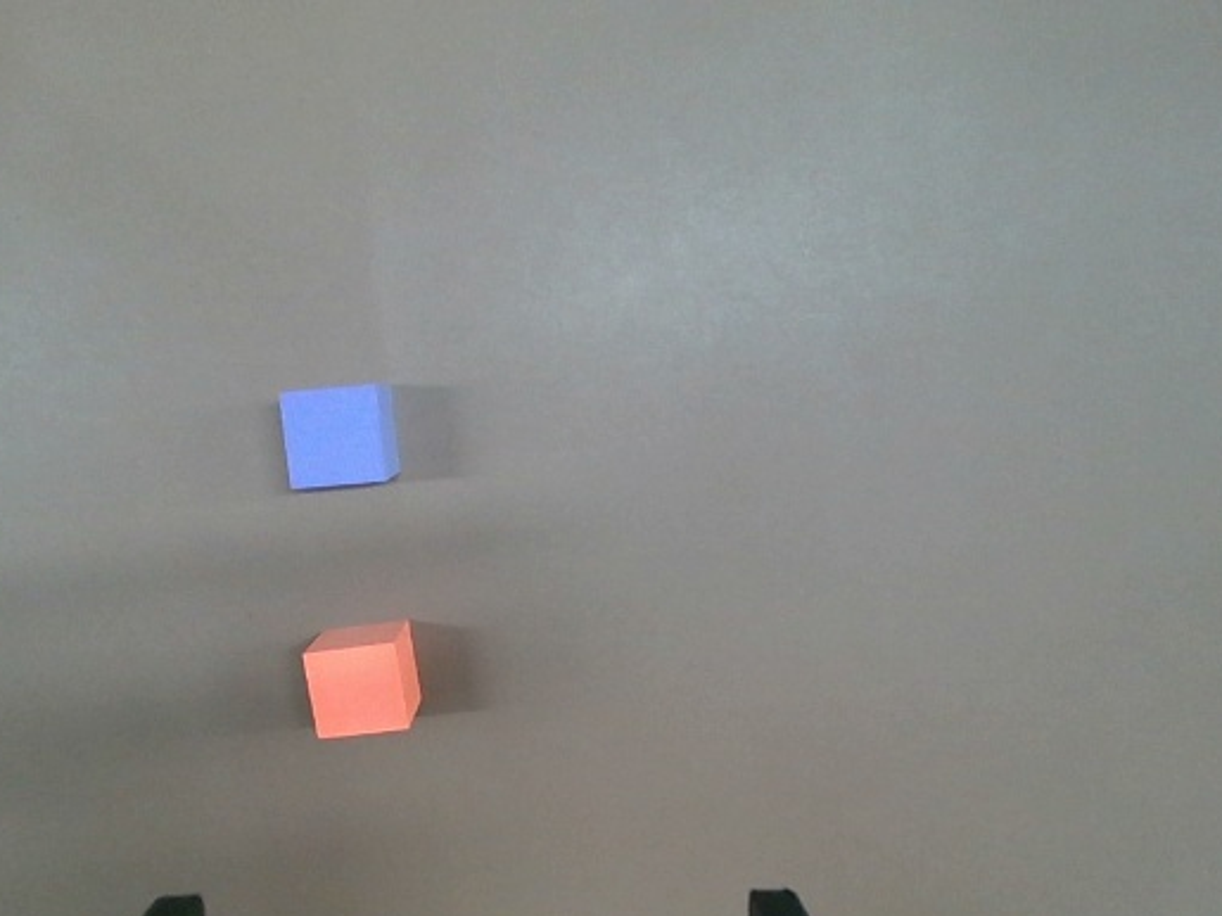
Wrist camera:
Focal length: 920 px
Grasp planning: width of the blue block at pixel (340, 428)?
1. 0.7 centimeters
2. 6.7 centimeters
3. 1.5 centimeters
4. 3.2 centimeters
2.

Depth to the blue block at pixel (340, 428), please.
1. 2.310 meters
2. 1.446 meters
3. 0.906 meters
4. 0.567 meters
4.

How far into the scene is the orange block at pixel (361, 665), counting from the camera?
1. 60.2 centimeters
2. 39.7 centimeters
1.

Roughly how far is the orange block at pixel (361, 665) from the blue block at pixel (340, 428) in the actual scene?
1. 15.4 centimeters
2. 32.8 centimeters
1.

